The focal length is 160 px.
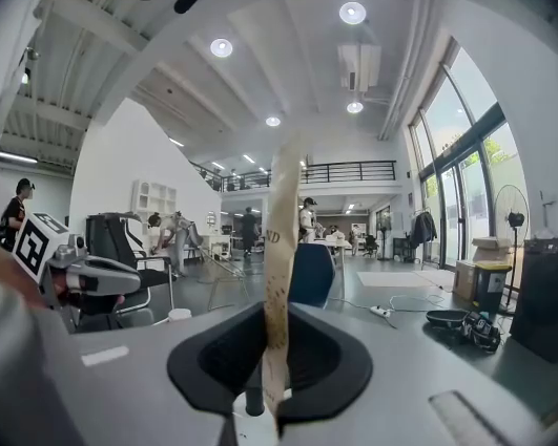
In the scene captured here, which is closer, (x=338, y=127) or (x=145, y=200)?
(x=145, y=200)

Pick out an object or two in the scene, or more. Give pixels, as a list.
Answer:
- tan toothbrush (280,255)

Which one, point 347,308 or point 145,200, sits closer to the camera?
point 347,308

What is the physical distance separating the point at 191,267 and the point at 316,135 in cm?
670.7

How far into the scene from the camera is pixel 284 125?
644.1cm

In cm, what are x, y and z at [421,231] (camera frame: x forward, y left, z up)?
(320.0, -359.8, -19.9)

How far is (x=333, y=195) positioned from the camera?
5.86 meters

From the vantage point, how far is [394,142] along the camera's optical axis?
194.27 inches

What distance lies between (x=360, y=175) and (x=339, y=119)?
2649mm

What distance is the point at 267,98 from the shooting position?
5290 mm

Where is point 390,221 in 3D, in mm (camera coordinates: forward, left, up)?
(5341, -4251, 51)

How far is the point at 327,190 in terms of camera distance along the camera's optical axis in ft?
19.17

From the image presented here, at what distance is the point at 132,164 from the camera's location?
2.48 m

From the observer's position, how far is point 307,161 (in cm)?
644.6

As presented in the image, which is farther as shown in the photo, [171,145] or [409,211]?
[409,211]

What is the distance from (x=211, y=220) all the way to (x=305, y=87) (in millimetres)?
5756

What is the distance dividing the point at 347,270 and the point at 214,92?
7.51 meters

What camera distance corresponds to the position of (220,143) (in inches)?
292.53
